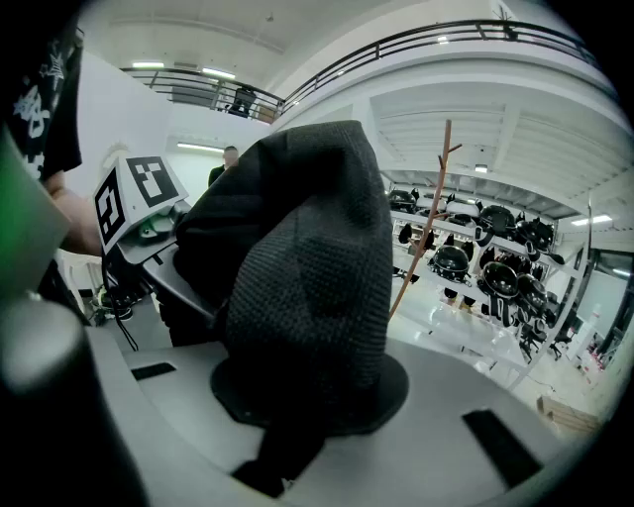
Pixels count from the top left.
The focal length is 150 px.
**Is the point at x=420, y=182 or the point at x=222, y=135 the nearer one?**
The point at x=420, y=182.

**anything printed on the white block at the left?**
Yes, black-and-white square markers

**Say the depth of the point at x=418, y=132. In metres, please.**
1.76 metres.

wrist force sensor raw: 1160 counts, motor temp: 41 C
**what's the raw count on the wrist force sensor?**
1160 counts

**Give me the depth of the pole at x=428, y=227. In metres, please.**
0.76 metres.

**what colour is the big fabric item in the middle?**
Black

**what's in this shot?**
A fisheye view of a dark textured fabric item standing up in front of the camera, with a bright indoor space, loaded racks and an upper railing behind it.

